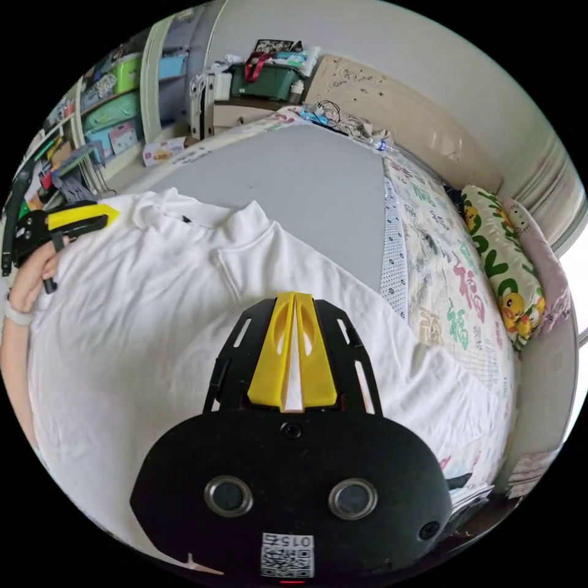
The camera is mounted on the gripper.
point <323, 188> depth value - 40cm.
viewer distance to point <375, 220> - 39cm.
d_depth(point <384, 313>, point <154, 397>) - 14cm.
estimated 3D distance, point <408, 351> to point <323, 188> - 43cm.
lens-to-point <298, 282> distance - 24cm.
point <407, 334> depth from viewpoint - 28cm.
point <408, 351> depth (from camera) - 27cm.
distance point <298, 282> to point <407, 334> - 23cm.
